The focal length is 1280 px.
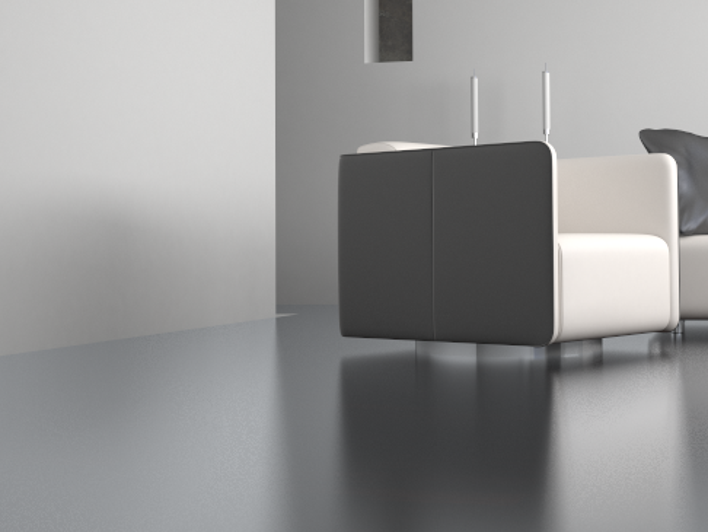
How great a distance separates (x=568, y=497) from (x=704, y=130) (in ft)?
19.1

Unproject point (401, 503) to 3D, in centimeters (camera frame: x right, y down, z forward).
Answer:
(7, 32, 175)

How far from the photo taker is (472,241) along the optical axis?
394 centimetres

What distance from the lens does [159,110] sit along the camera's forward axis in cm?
542

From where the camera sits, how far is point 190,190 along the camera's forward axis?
568cm

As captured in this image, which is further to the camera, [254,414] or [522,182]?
[522,182]

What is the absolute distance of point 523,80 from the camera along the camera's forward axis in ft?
24.8

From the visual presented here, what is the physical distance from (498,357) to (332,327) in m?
1.78

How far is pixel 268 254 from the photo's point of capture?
6498 millimetres

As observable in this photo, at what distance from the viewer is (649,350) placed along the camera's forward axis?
4153 mm

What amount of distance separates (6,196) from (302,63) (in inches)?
151

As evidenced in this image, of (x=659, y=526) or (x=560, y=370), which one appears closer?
(x=659, y=526)

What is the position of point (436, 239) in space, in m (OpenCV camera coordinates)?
(0.26, -0.08, 4.04)

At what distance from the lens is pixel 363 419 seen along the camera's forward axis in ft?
8.59

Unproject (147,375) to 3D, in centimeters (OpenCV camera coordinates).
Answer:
(-56, 30, 364)

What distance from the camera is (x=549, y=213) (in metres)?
3.74

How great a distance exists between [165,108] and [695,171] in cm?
222

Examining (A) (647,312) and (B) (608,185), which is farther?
(B) (608,185)

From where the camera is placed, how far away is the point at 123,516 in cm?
172

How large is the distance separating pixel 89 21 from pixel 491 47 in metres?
3.29

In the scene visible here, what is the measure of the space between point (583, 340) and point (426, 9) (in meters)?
4.23

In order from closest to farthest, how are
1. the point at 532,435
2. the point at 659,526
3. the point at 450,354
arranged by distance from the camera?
1. the point at 659,526
2. the point at 532,435
3. the point at 450,354

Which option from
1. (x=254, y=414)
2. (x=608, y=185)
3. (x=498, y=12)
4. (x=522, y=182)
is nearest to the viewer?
(x=254, y=414)
